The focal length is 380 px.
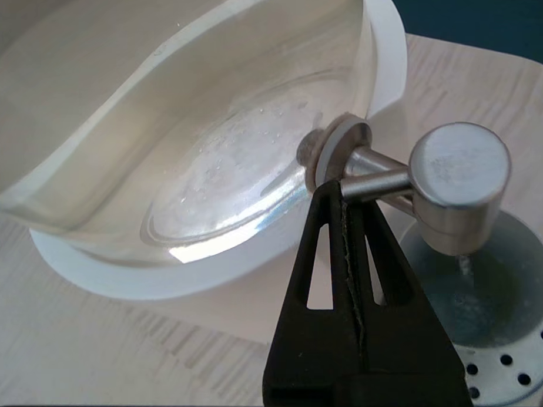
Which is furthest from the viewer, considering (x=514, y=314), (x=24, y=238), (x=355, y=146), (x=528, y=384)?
(x=24, y=238)

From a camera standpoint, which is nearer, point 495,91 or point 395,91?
point 395,91

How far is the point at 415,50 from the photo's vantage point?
0.457 metres

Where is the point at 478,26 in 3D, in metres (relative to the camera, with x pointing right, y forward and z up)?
(0.430, 0.761, 0.369)

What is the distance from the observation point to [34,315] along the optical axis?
0.514m

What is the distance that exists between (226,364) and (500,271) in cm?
28.2

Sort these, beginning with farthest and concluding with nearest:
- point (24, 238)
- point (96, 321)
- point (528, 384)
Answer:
point (24, 238) → point (96, 321) → point (528, 384)

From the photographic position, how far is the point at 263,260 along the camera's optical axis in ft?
0.462

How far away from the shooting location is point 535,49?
68.6 centimetres

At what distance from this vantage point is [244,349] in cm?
37.9

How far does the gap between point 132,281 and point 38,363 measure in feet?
1.381

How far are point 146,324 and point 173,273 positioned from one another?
0.321 metres

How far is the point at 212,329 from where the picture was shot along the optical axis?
0.403 m

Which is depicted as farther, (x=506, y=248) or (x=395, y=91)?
(x=506, y=248)

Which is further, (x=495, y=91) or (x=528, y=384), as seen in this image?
(x=495, y=91)

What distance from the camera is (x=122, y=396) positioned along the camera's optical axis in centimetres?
41.0

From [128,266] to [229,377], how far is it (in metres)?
0.256

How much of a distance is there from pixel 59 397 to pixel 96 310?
0.321 feet

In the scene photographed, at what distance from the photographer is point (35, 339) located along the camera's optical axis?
1.620 feet

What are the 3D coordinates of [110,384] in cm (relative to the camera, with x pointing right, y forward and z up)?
(-17.2, 42.3, -19.5)

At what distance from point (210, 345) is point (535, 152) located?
373mm

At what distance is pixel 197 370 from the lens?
0.389m

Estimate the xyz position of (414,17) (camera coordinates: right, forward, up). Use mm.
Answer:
(323, 839, 420)
